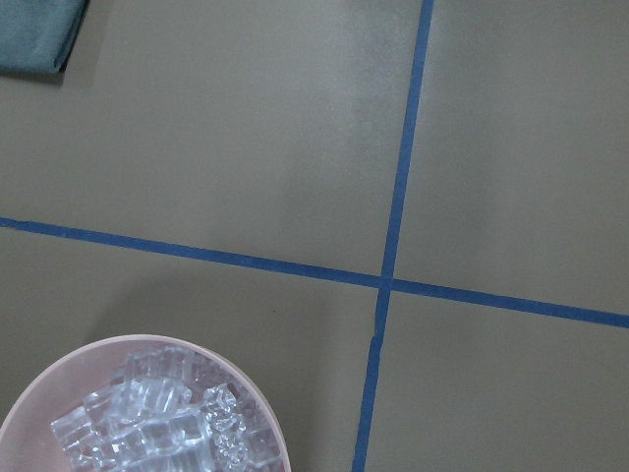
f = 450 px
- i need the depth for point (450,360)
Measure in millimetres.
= 372
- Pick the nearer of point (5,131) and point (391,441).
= point (391,441)
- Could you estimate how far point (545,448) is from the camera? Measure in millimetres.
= 358
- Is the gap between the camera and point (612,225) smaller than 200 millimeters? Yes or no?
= No.
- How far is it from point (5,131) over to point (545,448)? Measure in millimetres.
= 552
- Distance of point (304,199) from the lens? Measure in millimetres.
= 399
